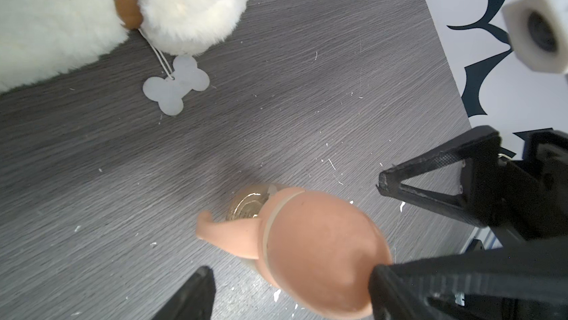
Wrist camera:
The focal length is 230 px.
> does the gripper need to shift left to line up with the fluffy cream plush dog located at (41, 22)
yes
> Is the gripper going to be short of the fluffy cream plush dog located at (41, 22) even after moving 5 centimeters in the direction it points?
yes
